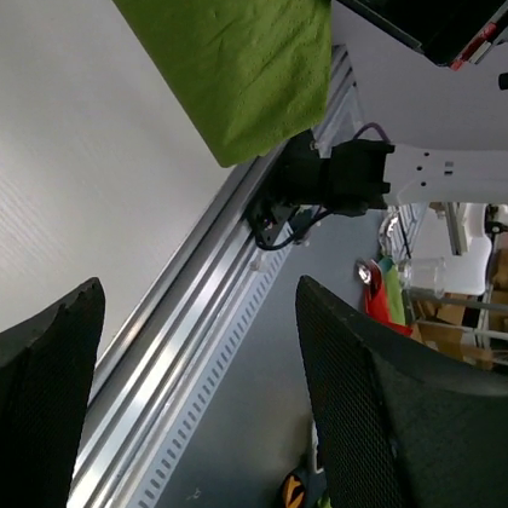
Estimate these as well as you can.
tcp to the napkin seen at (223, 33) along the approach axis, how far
Around 60 millimeters
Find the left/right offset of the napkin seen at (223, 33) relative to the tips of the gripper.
Right by 10 millimeters
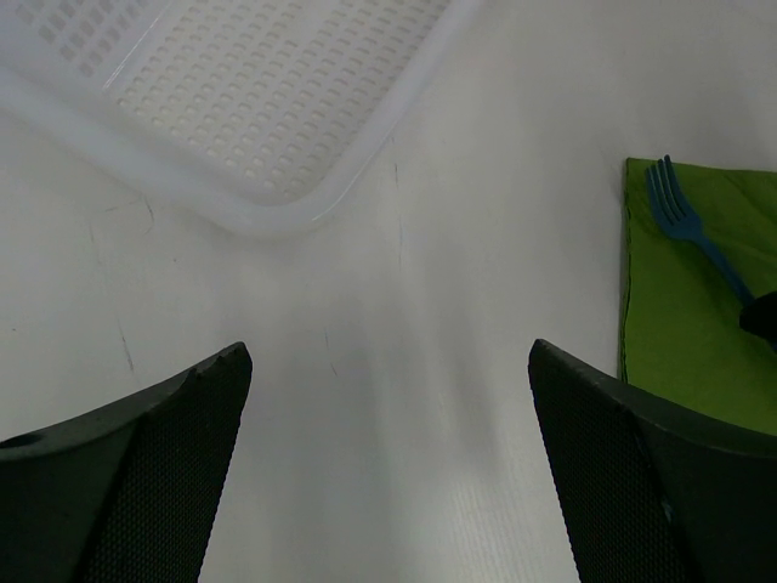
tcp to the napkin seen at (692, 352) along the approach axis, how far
Around 58 millimeters
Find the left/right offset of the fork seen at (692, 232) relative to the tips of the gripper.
Right by 176 millimeters
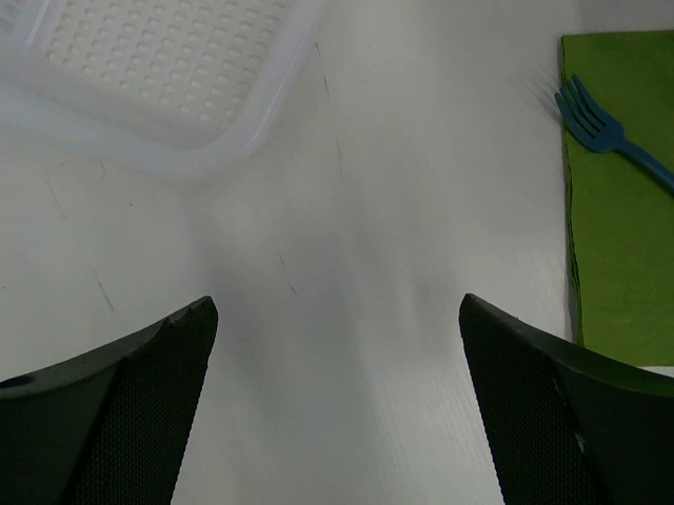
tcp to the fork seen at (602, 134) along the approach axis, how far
Around 118 millimeters
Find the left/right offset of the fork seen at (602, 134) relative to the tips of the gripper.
Right by 155 millimeters
